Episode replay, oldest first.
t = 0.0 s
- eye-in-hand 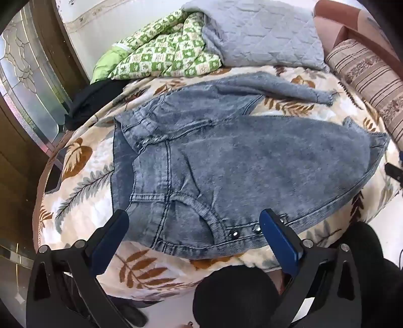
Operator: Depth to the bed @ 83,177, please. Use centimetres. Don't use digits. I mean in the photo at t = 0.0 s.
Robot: Twenty-six centimetres
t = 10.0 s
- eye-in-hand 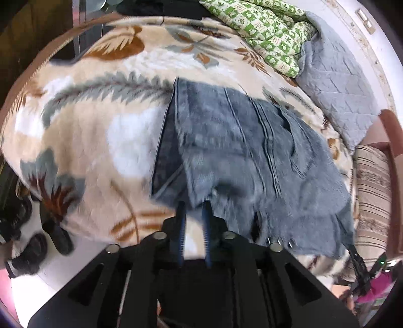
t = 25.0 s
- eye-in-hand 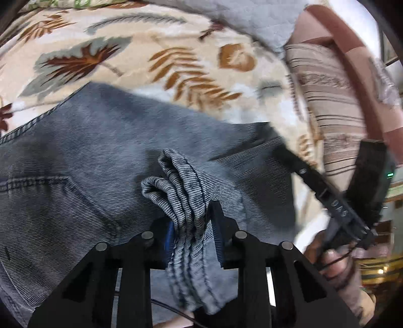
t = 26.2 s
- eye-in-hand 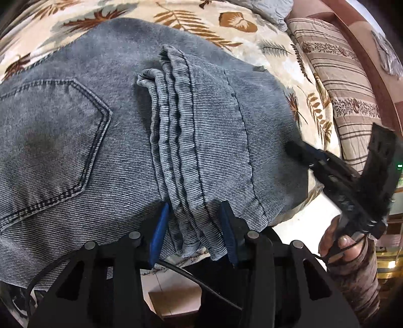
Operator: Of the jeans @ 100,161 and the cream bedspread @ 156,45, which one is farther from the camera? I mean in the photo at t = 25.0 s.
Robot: The cream bedspread
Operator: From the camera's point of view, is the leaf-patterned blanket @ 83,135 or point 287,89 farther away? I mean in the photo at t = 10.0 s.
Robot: Point 287,89
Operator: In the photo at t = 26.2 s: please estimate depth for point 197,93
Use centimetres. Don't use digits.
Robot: Eleven centimetres
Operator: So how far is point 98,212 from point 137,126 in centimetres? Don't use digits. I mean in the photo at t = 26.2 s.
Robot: Seven centimetres
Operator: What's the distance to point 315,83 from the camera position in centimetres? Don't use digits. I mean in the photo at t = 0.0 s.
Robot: Thirty-eight centimetres
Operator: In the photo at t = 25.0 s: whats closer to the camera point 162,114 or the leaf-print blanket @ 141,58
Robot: Point 162,114
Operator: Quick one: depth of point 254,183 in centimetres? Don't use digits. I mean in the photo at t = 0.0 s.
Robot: Twenty centimetres
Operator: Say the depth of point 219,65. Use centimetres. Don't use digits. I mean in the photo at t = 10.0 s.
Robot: Twenty-nine centimetres
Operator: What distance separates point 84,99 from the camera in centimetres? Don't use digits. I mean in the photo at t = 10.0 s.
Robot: Seventeen centimetres
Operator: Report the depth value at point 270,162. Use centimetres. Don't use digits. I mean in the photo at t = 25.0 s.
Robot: Seventeen centimetres
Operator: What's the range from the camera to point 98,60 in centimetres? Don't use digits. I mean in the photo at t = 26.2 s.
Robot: Ten centimetres
